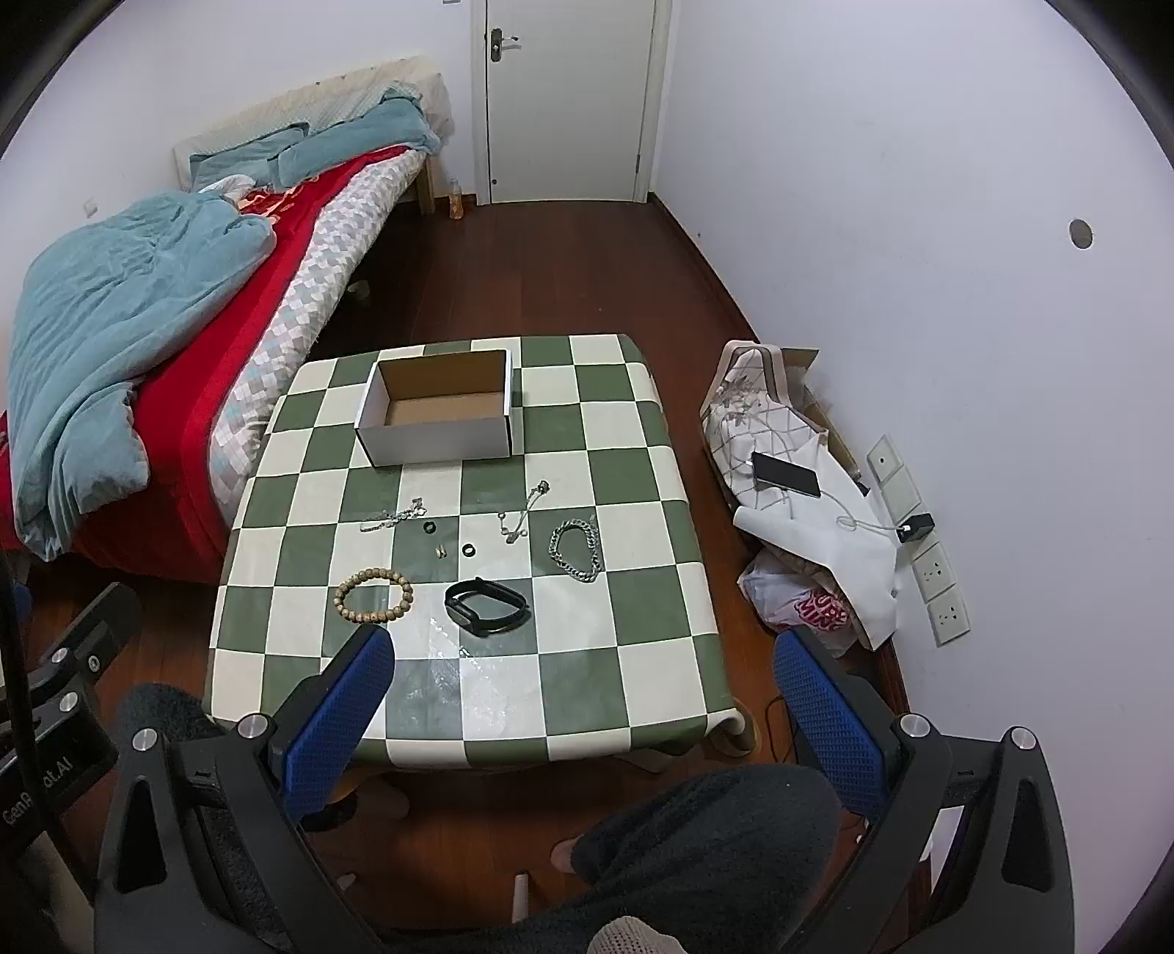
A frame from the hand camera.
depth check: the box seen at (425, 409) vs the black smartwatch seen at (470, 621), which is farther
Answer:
box
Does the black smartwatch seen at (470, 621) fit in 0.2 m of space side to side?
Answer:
yes
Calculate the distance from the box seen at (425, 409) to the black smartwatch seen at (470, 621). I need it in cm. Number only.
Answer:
31.5
